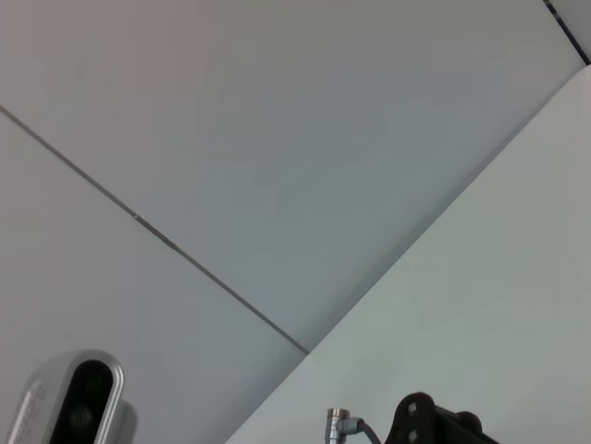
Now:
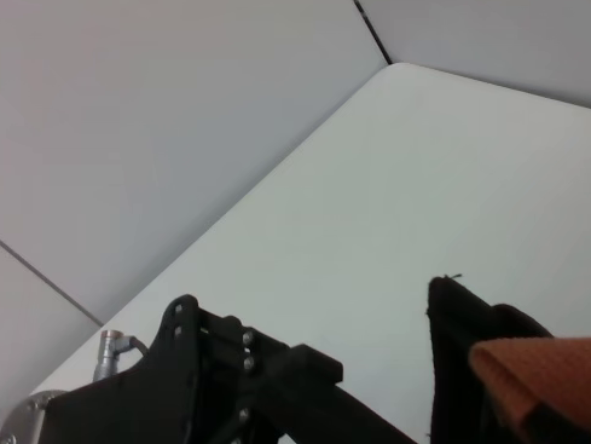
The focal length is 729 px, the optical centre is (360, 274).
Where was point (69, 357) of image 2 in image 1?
[276, 384]
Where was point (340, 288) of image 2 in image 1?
[547, 313]
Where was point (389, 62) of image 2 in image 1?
[587, 62]
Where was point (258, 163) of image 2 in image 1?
[449, 183]
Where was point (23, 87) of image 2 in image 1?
[226, 130]
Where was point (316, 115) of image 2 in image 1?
[508, 127]
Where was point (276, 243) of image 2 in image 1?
[473, 266]
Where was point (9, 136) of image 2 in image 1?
[215, 177]
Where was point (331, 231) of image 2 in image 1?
[533, 250]
